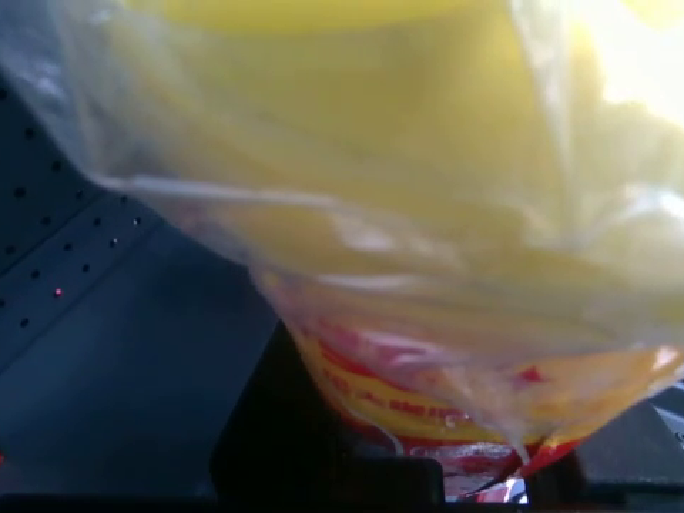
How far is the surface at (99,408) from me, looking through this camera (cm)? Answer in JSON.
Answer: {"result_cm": 29.5}
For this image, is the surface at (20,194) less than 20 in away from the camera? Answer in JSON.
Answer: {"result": true}
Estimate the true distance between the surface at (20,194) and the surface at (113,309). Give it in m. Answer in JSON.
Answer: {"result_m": 0.090}
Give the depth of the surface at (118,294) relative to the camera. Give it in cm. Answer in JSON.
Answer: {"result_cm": 34.5}
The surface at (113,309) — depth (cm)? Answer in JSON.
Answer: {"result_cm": 33.7}
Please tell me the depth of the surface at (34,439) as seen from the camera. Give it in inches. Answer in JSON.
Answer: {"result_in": 11.2}
